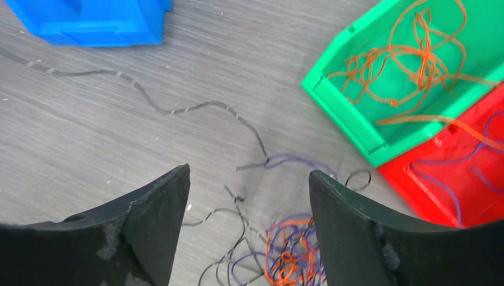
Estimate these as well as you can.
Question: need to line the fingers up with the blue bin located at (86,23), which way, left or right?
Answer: Left.

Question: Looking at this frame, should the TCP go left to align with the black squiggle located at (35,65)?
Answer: Yes.

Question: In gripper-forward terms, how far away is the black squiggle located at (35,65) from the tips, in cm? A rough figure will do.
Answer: Roughly 23 centimeters.

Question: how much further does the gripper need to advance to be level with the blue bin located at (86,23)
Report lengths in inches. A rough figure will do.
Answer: Roughly 8 inches.

